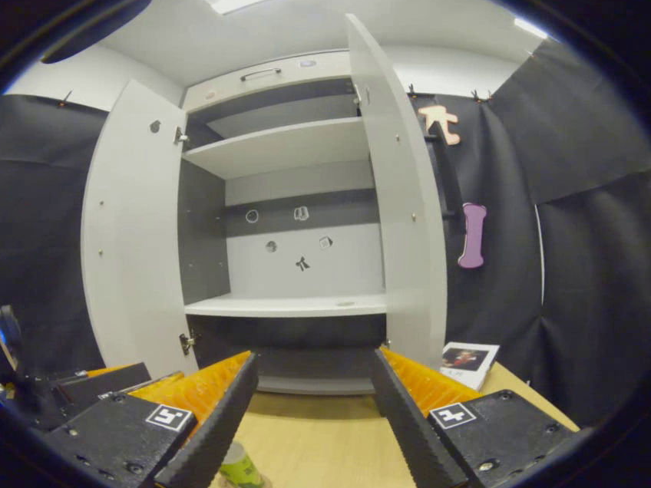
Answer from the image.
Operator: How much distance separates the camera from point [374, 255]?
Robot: Its depth is about 728 mm.
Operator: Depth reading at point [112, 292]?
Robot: Depth: 300 mm.
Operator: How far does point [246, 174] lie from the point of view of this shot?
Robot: Point [246, 174] sits about 767 mm away.
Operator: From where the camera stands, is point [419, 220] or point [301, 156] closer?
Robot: Point [419, 220] is closer to the camera.
